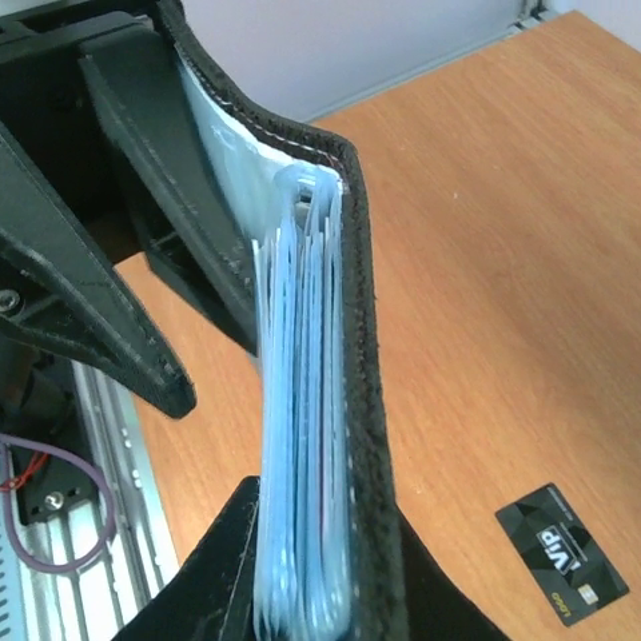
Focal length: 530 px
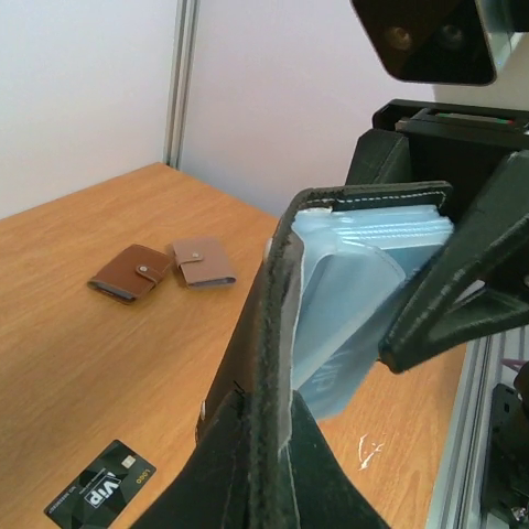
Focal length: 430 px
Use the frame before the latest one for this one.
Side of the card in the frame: right.
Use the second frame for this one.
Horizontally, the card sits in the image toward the left.
